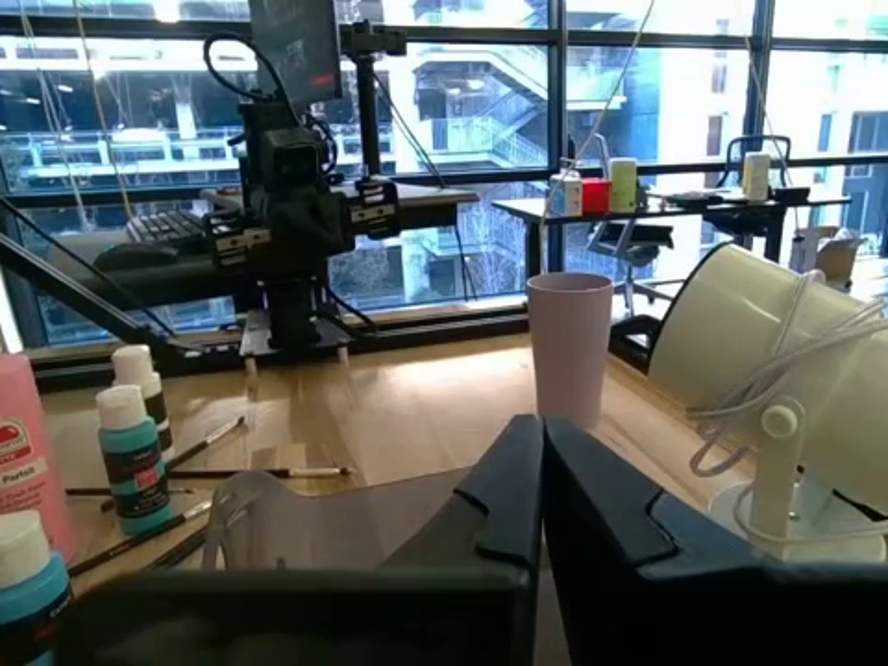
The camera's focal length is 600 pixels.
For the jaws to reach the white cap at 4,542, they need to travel 21.4 cm to the left, 11.2 cm down and 10.4 cm forward.
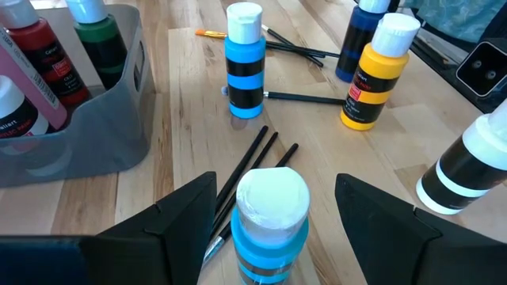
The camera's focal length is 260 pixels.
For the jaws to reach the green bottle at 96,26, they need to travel 14.3 cm to the left, 7.6 cm up and 13.5 cm forward.
